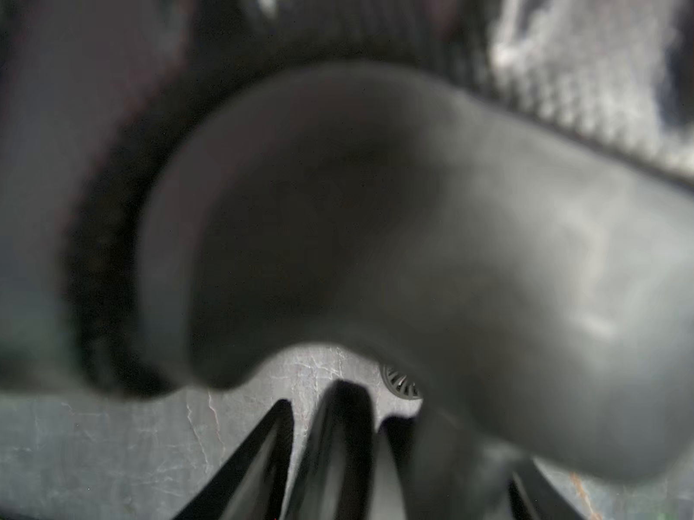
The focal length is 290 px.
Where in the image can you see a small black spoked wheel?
(401, 385)

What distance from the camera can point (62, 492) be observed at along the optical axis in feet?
0.939

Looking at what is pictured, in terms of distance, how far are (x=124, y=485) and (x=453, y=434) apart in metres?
0.347

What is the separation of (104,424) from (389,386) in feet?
0.819

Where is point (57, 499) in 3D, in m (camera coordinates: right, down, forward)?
(-0.252, 0.198, 0.287)

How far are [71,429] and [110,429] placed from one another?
35 millimetres

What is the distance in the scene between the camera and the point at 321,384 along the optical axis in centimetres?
25.1

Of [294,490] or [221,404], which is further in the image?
[221,404]

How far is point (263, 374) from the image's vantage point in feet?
0.840

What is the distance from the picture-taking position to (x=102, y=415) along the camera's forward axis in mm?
277

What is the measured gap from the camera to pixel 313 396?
25.2cm

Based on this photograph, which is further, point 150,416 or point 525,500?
point 150,416

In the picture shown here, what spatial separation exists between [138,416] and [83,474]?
0.071 meters

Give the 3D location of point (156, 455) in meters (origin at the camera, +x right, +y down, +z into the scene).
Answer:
(-0.163, 0.158, 0.273)

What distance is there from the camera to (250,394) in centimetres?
25.9

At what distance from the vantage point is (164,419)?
0.270m

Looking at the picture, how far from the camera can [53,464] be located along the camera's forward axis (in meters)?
0.286
